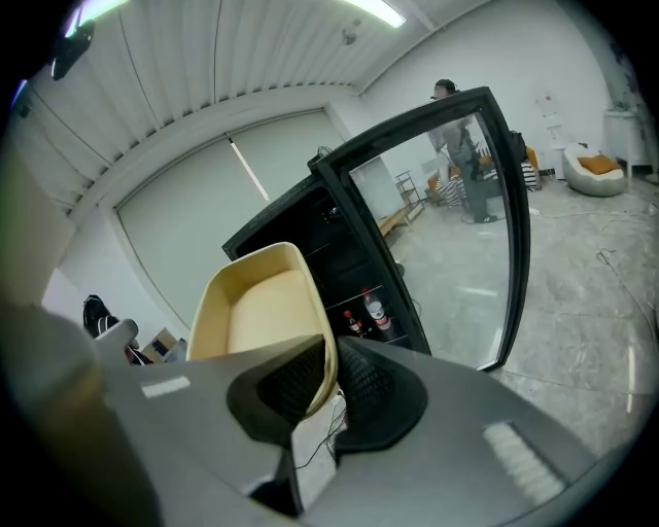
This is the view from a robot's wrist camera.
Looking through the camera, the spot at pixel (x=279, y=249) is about 15.7 centimeters away.
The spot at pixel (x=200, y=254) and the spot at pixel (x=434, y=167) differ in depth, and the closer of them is the spot at pixel (x=434, y=167).
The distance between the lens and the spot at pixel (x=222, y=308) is 15.0 centimeters.
